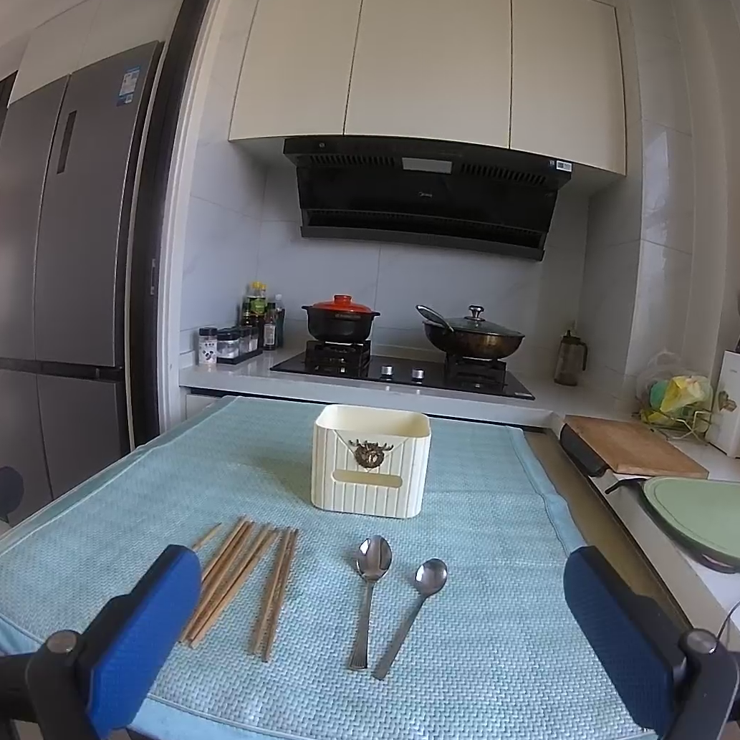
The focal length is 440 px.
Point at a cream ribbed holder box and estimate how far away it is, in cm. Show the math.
Pixel: (370, 456)
Edge pixels: (312, 455), (426, 467)
Span in the image = sqrt((426 - 312)^2 + (467 - 455)^2) = 115 px
Physical span ≈ 15.7 cm
Depth = focal length * physical span / span in the image = 440 * 15.7 / 115 = 60.1 cm
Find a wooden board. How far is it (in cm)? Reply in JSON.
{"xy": [628, 446], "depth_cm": 76.5}
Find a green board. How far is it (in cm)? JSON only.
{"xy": [728, 521], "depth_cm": 47.4}
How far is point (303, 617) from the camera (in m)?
0.403
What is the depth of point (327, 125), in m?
1.112
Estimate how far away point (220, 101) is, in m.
1.022
